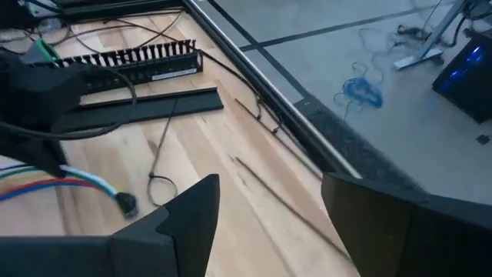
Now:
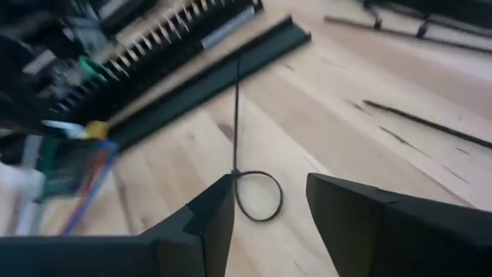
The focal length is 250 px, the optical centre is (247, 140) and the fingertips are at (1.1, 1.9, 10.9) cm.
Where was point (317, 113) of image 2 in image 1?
[210, 154]
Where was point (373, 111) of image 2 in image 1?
[237, 164]
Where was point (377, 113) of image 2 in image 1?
[239, 165]
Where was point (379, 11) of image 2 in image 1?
[262, 110]
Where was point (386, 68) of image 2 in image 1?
[253, 143]
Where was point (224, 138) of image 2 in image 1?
[149, 151]
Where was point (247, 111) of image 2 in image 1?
[170, 138]
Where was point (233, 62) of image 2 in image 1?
[172, 101]
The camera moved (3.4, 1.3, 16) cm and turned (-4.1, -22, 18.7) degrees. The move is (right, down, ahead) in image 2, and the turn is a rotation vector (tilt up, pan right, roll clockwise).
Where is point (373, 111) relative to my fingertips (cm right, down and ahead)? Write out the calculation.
Match in image 1: (237, 164)
Lens distortion: small
Corrected for the turn = (237, 164) rotated by (4.1, 22, -18.7) degrees = (341, 133)
Disparity in x = 341 - 373 = -32 px
Pixels from centre = 341 - 247 = 94 px
Depth = (focal length × move right - pixels from centre × move ahead) / disparity = (250 × 3.4 - 94 × 16) / (-32) = (850 - 1504) / (-32) = -654 / (-32) = 20.4 cm
Right of the camera = (x - centre x) × depth / focal length = (373 - 247) × 20.4 / 250 = 10.3 cm
Down from the camera = (y - centre y) × depth / focal length = (111 - 140) × 20.4 / 250 = -2.4 cm
From the fingertips = (right, down, depth) - fingertips = (10.3, -2.4, 20.4) - (1.1, 1.9, 10.9) = (9.2, -4.3, 9.5) cm
Would the fingertips close on that exact spot? no
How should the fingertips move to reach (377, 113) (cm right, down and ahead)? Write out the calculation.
Match in image 1: (239, 165)
Lens distortion: small
Corrected for the turn = (239, 165) rotated by (4.1, 22, -18.7) degrees = (343, 133)
Disparity in x = 343 - 377 = -34 px
Pixels from centre = 343 - 247 = 96 px
Depth = (focal length × move right - pixels from centre × move ahead) / disparity = (250 × 3.4 - 96 × 16) / (-34) = (850 - 1536) / (-34) = -686 / (-34) = 20.2 cm
Right of the camera = (x - centre x) × depth / focal length = (377 - 247) × 20.2 / 250 = 10.5 cm
Down from the camera = (y - centre y) × depth / focal length = (113 - 140) × 20.2 / 250 = -2.2 cm
From the fingertips = (right, down, depth) - fingertips = (10.5, -2.2, 20.2) - (1.1, 1.9, 10.9) = (9.4, -4.1, 9.3) cm
Would the fingertips close on that exact spot? no
